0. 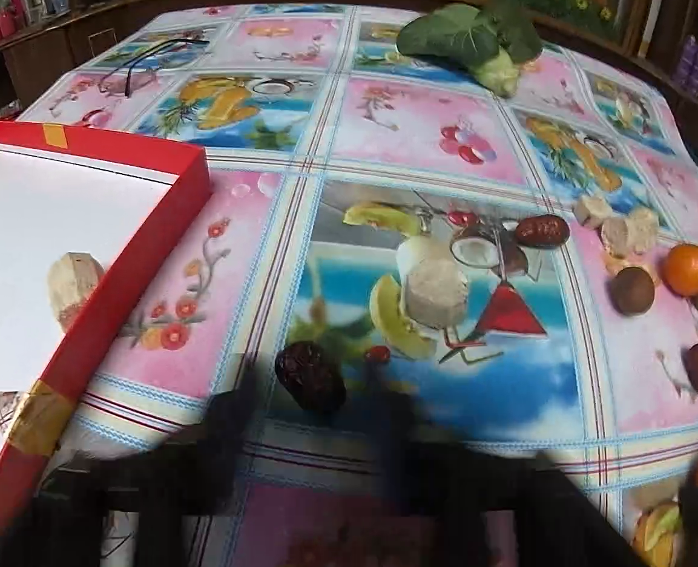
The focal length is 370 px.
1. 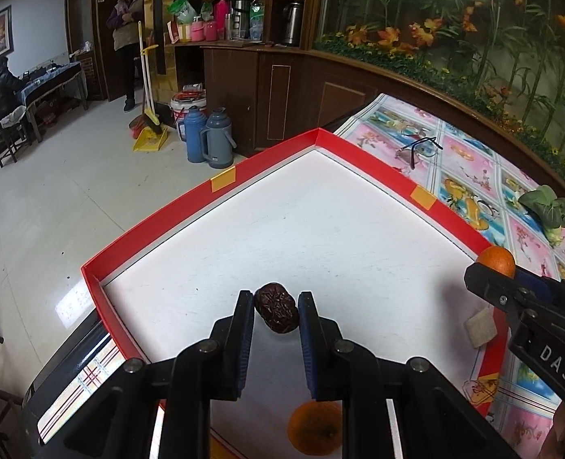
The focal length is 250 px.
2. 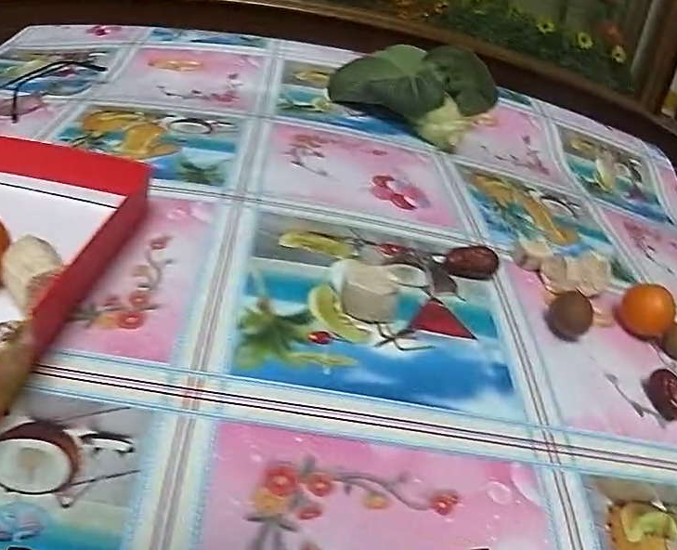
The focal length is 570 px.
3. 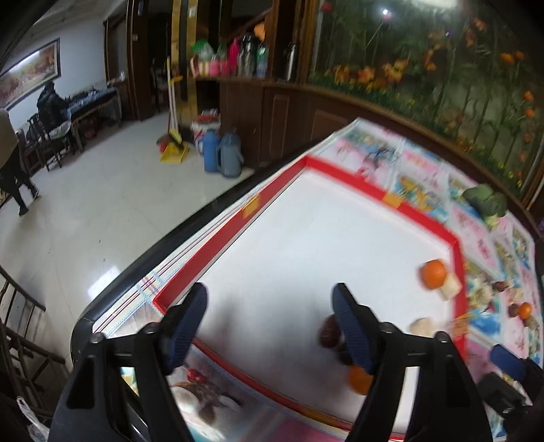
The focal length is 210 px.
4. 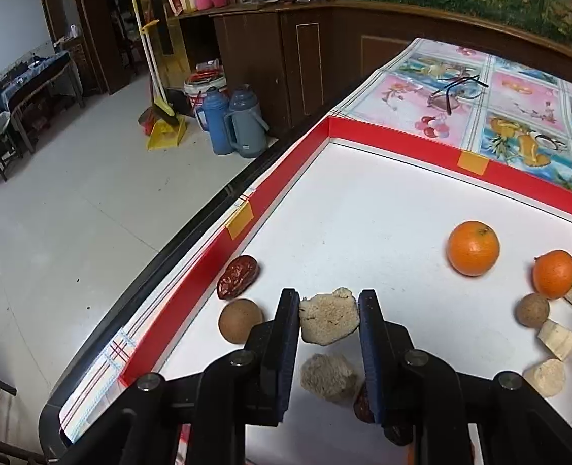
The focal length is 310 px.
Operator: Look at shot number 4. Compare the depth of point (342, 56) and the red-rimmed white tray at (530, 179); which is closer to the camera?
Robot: It's the red-rimmed white tray at (530, 179).
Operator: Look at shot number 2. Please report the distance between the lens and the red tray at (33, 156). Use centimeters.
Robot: Roughly 27.2 centimeters from the viewpoint.
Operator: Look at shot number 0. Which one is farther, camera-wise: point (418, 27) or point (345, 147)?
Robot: Point (418, 27) sits farther back.
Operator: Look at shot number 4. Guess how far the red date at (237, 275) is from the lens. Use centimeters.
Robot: Looks like 18.9 centimeters.
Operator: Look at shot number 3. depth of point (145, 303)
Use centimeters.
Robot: It's 14.9 centimeters away.
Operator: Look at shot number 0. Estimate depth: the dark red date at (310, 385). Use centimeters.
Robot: Roughly 11.4 centimeters from the viewpoint.
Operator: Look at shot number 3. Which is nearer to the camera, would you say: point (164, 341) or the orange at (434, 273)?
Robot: I'd say point (164, 341).
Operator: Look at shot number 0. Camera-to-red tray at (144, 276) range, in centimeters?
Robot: Depth: 13.9 centimeters.
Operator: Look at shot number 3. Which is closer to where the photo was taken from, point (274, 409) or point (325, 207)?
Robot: The closer one is point (274, 409).
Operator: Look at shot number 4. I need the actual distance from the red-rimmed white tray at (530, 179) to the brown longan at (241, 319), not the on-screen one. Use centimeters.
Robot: I'd say 24.1 centimeters.
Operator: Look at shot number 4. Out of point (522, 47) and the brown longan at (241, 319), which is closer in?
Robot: The brown longan at (241, 319).
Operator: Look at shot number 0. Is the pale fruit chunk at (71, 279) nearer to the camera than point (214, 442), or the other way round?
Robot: That's point (214, 442).
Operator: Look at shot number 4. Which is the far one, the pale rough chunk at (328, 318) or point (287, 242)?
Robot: I think point (287, 242).
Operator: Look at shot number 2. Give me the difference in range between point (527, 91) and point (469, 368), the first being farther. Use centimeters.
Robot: That's about 105.6 centimeters.
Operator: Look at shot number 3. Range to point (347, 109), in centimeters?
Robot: The depth is 107.4 centimeters.
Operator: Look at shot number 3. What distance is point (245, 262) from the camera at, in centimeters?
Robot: Estimated at 18.8 centimeters.
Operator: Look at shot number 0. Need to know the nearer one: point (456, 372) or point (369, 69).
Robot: The closer one is point (456, 372).
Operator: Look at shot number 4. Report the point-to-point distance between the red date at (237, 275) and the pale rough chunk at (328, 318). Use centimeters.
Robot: Estimated: 8.8 centimeters.
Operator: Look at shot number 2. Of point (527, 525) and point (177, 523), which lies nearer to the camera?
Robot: Point (177, 523) is closer.
